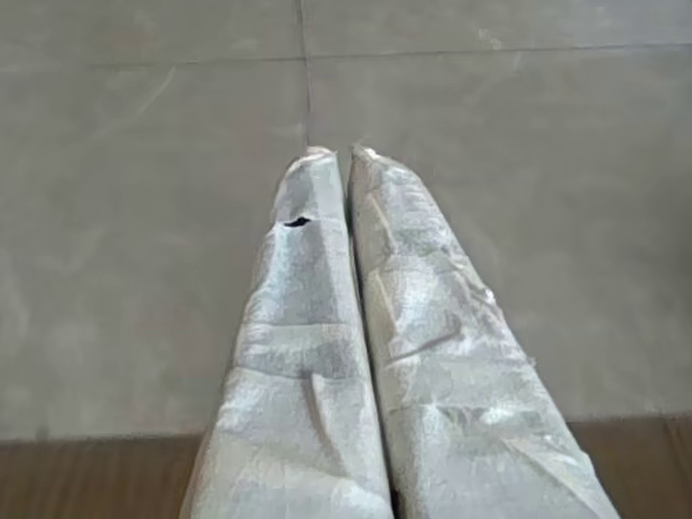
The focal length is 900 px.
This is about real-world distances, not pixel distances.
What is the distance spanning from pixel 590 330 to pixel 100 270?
1.753 feet

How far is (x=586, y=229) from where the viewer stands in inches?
42.30

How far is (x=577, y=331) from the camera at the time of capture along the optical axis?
97.2 cm

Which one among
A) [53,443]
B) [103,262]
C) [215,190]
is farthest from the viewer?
[215,190]

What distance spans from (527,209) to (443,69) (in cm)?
28.9

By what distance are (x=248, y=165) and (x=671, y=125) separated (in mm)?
557

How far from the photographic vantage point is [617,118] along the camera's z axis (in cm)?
121.8

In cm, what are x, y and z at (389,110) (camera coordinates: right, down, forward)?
(5.4, -20.0, 121.0)

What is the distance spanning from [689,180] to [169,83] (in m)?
0.69

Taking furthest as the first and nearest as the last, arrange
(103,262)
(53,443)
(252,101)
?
(252,101) → (103,262) → (53,443)

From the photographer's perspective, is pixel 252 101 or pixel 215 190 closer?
pixel 215 190

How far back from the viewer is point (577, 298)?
3.297 ft

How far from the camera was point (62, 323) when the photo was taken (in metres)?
0.94

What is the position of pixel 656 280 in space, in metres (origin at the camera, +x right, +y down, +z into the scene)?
(0.337, 0.022, 1.026)

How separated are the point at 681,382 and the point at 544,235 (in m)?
0.22

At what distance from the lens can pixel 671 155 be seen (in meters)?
1.17

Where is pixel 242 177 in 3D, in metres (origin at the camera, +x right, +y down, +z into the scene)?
(-0.131, -0.101, 1.109)

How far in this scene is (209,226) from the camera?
105.0 centimetres

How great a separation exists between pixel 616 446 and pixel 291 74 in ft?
2.19

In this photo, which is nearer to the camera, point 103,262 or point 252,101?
point 103,262

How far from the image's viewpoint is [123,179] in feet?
3.61

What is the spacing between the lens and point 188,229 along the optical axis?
1.04 meters

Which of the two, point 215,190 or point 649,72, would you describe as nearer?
point 215,190
